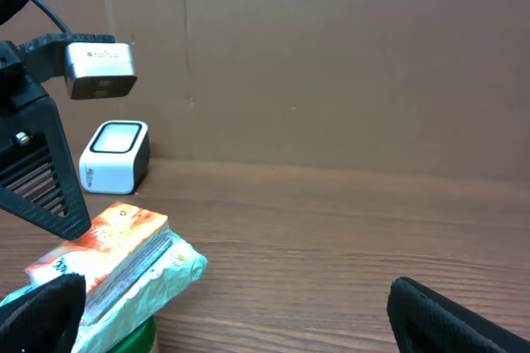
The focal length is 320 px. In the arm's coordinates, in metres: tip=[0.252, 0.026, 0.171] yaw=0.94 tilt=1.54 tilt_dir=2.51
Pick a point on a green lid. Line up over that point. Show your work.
Green lid: pixel (140, 338)
Going straight down, the gripper lands: below the picture
Error right in the picture ≈ -0.059 m
Error up in the picture ≈ 0.062 m
Picture right, in the arm's axes = (cos(yaw), sin(yaw)) = (cos(0.94), sin(0.94)) = (0.590, 0.808)
Picture up, in the arm's axes = (-sin(yaw), cos(yaw)) = (-0.808, 0.590)
Move = error right × picture right + error up × picture up = -0.059 × (0.590, 0.808) + 0.062 × (-0.808, 0.590) = (-0.085, -0.011) m
New position = tip + move = (0.252, 0.026) + (-0.085, -0.011) = (0.167, 0.015) m
Distance to move = √((-0.085)² + (-0.011)²) = 0.086 m
Lined up before moving (within 0.02 m)? 0.086 ≥ 0.02, so no
